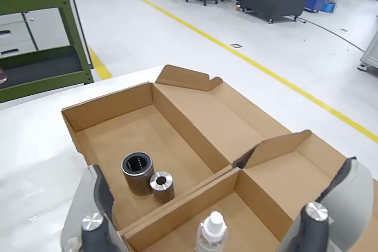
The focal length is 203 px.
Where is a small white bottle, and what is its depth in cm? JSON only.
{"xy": [211, 237], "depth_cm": 23.4}
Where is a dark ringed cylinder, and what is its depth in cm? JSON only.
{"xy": [138, 173], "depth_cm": 32.8}
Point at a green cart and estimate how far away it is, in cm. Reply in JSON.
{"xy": [34, 64], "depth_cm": 97.5}
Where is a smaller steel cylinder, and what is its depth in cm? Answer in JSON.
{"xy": [162, 187], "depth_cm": 33.7}
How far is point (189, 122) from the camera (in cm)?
42.5
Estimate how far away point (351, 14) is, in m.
3.62
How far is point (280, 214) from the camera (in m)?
0.32
